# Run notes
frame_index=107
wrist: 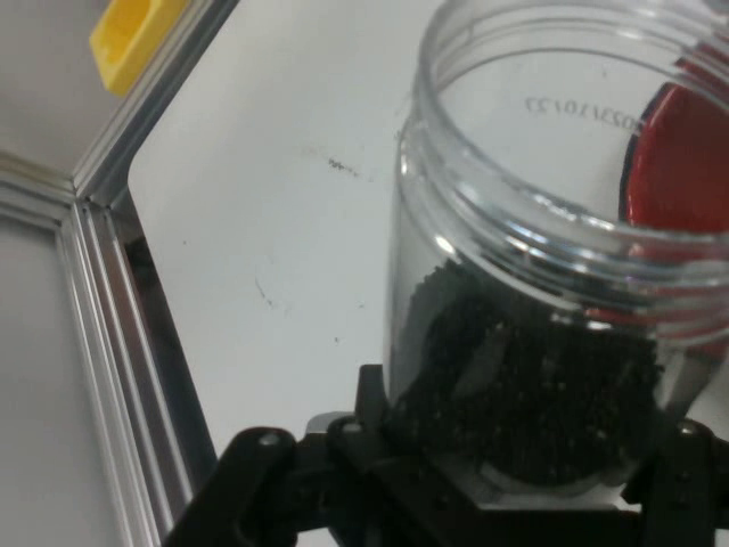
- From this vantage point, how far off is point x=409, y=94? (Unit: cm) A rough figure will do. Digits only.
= 49
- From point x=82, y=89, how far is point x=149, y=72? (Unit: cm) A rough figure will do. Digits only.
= 51
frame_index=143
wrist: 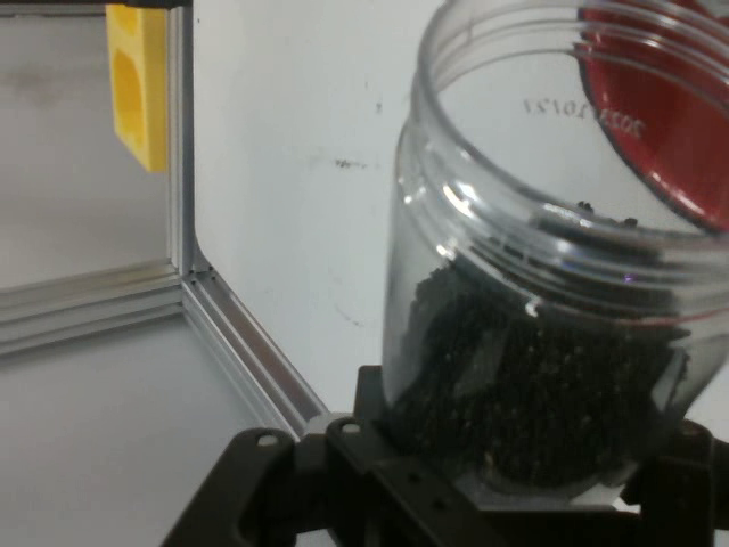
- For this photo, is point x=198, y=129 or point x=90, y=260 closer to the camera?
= point x=198, y=129
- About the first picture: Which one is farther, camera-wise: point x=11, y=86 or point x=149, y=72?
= point x=11, y=86
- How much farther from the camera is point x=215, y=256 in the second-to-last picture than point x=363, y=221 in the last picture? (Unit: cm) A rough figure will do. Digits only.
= 13
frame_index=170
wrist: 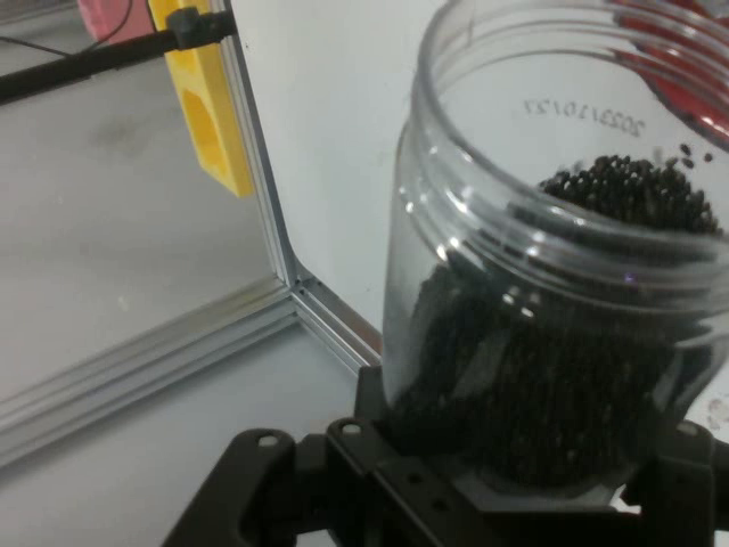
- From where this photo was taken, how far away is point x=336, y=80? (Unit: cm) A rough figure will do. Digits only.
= 52
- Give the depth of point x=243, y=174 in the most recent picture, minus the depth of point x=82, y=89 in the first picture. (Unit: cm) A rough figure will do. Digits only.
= -38
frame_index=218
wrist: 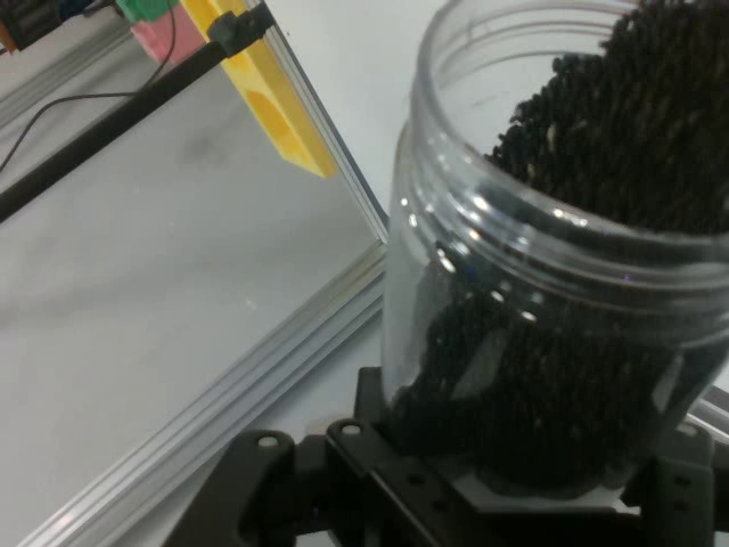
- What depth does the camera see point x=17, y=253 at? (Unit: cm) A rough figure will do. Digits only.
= 169
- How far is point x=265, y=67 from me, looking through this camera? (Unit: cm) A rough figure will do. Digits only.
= 86
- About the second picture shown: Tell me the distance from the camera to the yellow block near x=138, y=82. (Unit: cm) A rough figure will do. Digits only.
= 90
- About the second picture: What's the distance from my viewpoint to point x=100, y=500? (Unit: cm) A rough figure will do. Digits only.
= 70
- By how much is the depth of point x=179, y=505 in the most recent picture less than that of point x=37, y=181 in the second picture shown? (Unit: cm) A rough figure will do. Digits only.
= 31
